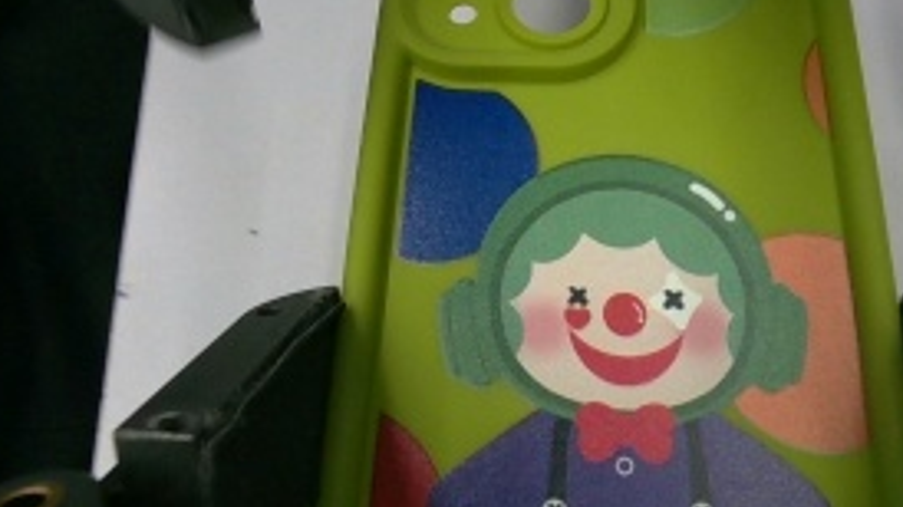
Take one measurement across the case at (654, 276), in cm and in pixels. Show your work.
Actual size ≈ 6.6 cm
Endpoints: (344, 276), (891, 276)
Apparent size = 891 - 344 = 547 px
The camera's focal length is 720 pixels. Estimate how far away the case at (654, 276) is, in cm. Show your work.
Distance = focal length · actual size / apparent size = 720 · 6.6 / 547 = 8.7 cm
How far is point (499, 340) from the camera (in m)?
0.085
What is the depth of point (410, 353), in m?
0.085
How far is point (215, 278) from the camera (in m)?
0.178
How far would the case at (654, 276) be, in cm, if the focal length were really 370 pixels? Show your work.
Distance = focal length · actual size / apparent size = 370 · 6.6 / 547 = 4.5 cm
